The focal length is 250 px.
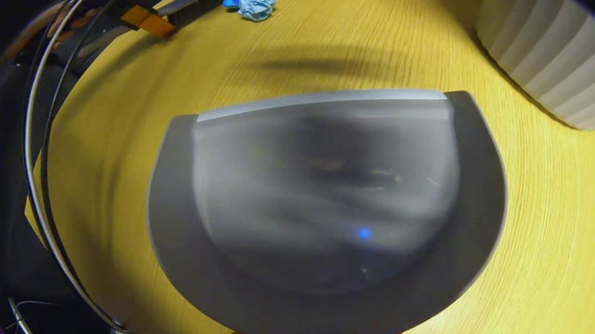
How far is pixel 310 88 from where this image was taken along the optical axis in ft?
0.612

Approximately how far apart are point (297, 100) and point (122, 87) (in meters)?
0.282

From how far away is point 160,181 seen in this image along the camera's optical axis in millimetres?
144

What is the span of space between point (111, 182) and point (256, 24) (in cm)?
25.1

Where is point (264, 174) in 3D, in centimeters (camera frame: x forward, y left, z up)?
(16.6, 2.2, -0.6)

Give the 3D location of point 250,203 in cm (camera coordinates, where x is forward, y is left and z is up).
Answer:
(16.1, 3.2, -2.7)

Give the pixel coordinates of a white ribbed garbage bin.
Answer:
[560,61]

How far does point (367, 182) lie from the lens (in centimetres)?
14.9

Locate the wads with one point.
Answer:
(250,2)

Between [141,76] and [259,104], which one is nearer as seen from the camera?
[259,104]

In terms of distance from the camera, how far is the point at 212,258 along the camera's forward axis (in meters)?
0.141

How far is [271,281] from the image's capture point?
137 millimetres

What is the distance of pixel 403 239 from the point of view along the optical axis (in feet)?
0.431

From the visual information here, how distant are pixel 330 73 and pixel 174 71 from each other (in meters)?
0.180

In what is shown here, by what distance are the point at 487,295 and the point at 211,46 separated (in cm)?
36.0

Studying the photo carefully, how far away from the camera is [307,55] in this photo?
199 millimetres

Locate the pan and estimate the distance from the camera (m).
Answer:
(327, 206), 0.149 m

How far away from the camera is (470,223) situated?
10.7cm

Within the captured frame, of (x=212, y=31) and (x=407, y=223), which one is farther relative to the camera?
(x=212, y=31)
